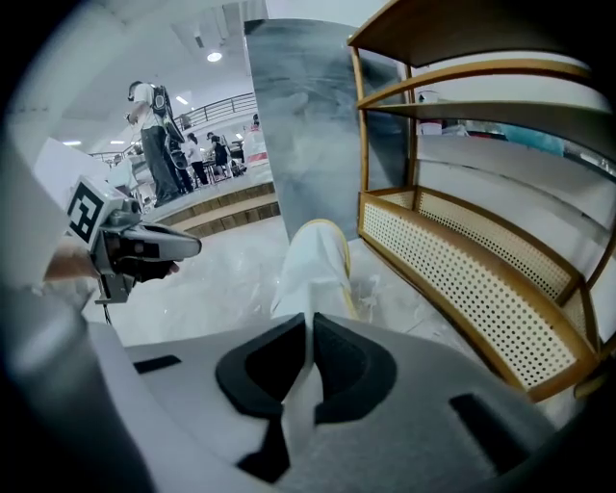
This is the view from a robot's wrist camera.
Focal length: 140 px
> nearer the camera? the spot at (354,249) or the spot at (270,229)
The spot at (354,249)
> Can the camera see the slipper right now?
Yep
